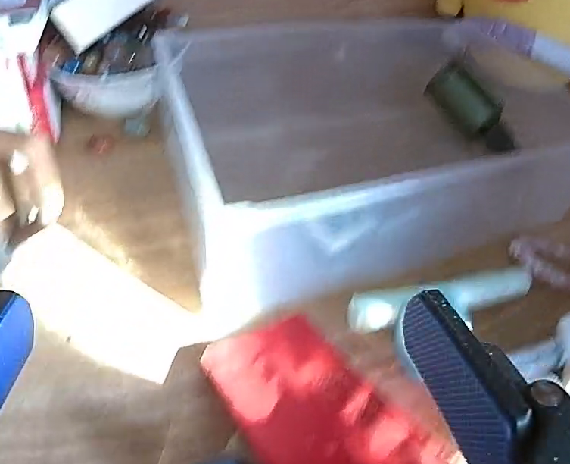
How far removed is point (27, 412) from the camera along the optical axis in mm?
176

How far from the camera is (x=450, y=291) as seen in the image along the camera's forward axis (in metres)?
0.232

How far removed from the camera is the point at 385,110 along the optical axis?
1.172 feet

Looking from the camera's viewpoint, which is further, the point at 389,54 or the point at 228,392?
the point at 389,54

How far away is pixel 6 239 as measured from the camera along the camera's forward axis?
209mm

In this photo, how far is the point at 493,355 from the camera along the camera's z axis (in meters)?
0.087

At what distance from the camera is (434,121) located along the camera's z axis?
354 millimetres

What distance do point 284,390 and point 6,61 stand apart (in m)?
0.232

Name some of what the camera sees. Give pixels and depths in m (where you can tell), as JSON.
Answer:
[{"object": "bowl", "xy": [107, 85], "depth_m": 0.271}, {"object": "dark green bottle", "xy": [466, 104], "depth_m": 0.319}, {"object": "red packet", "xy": [341, 441], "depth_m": 0.162}, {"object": "clear plastic bin", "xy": [372, 145]}]

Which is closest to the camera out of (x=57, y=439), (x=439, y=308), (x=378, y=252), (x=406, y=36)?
(x=439, y=308)

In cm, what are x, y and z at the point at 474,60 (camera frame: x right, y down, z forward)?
(16.1, -13.4, 34.4)

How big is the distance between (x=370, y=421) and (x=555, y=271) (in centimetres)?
17.1

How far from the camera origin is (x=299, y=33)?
0.287 metres

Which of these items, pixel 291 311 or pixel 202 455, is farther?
pixel 291 311

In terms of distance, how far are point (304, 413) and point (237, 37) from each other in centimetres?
22.2

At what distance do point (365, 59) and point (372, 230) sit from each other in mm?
171

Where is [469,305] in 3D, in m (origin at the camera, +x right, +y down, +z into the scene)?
(0.099, 0.041, 0.233)

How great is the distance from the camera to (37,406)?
0.179 meters
